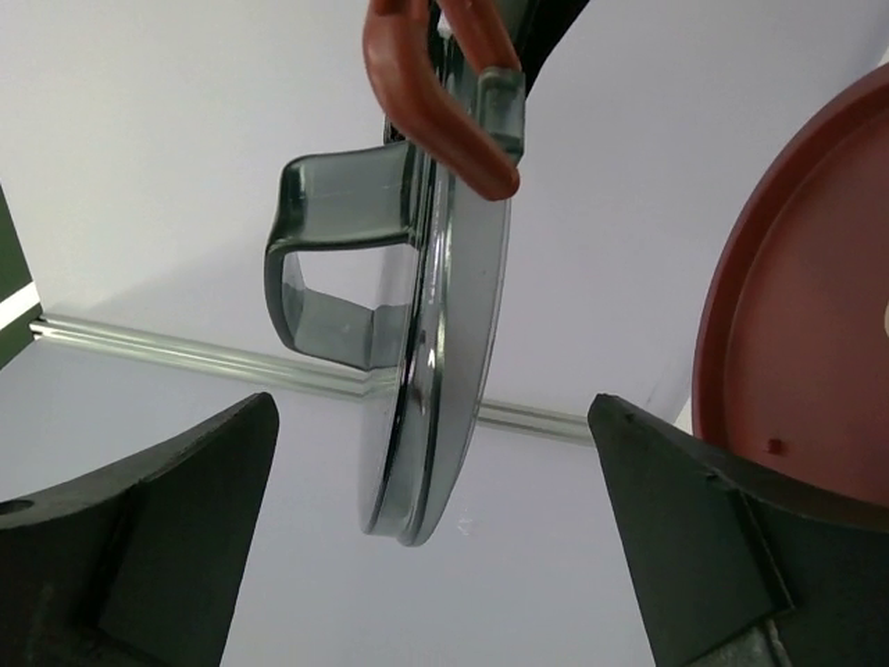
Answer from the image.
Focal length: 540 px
**Question:** Does the extended centerline of the gripper come within 4 centimetres of the red clip? Write 1 for yes and 0 for no.
**Answer:** 0

**Question:** What's the depth of the red disc lid in this frame? Give it in centimeters. Just the number.
**Answer:** 17.3

**Question:** how far left-right is the red disc lid relative to the hand
Give it in centimeters. Just the number. Use signs: + is right.
**Answer:** 11.3

**Question:** The red clip — how far ahead of the fingertips along the approach axis? Give it in centimeters. Just the number.
**Answer:** 0.9

